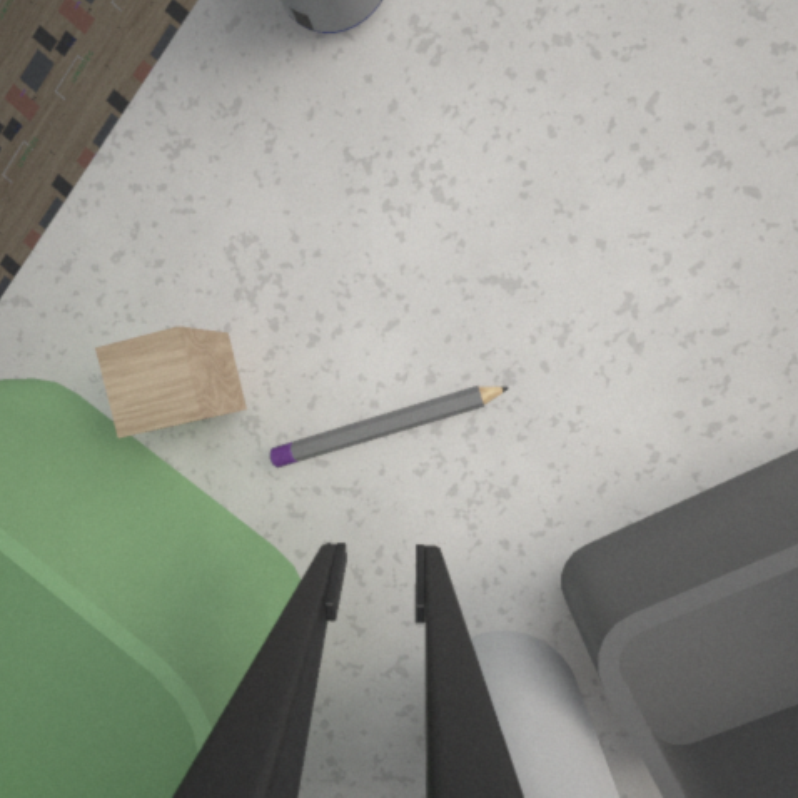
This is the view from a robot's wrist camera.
Q: Could you tell me how far to the left or right the bin at (787, 645) is from the fingers?
1: left by 169 mm 2: right by 169 mm
A: 2
Q: fingertips to the cube under 77 mm?
1: No 2: Yes
A: 1
Q: Fingertips to the bin at (4, 641): how far?
1: 521 mm 2: 124 mm 3: 61 mm 4: 255 mm
A: 4
Q: Checking alignment with pixel (555, 82): does the arm go left or right?
1: left 2: right
A: 2
Q: How much more must the gripper move forward for its fingers to be level with pixel (555, 82)?
1: 141 mm 2: 198 mm
A: 1
Q: Quick one: gripper-relative move to pixel (341, 717), all three components?
1: right by 26 mm, then down by 148 mm, then forward by 29 mm 2: right by 26 mm, then up by 148 mm, then forward by 29 mm 3: left by 26 mm, then up by 148 mm, then forward by 29 mm 4: left by 26 mm, then down by 148 mm, then forward by 29 mm
A: 4
Q: how about pixel (555, 82), up or down from the gripper's centerline in the gripper cam?
1: up 2: down
A: 1
